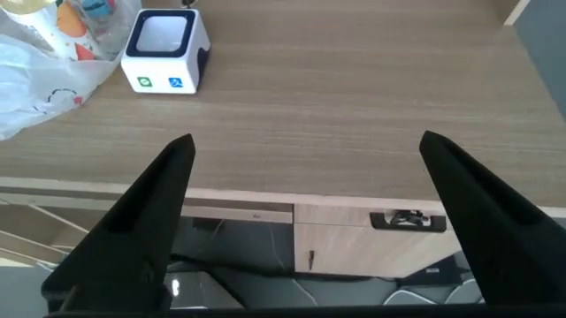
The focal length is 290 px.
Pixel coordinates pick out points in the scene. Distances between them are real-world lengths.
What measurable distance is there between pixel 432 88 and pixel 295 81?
0.223 meters

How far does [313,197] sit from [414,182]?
136 millimetres

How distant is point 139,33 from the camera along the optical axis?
1.389ft

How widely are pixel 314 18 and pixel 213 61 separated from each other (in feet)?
0.741

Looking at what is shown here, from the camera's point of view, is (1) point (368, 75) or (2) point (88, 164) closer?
(2) point (88, 164)

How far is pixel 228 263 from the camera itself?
0.999 m

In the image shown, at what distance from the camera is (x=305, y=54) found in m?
0.508

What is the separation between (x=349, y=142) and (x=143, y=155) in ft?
0.916

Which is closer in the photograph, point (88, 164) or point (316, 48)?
point (88, 164)

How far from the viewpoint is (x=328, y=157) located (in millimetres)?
392

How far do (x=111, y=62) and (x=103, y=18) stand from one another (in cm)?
7.1

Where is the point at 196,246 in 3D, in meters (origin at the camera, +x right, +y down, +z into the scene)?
(-0.303, 0.314, 1.027)

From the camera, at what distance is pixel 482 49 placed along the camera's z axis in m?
0.532

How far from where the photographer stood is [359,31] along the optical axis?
55.0 centimetres

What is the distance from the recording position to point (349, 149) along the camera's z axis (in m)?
0.400

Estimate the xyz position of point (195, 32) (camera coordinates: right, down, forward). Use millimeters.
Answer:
(-129, -186, 428)

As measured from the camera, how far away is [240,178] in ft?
1.207

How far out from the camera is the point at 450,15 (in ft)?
1.941

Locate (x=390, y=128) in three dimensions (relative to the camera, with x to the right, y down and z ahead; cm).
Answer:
(15.8, -4.3, 42.4)

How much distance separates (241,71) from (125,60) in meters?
0.170
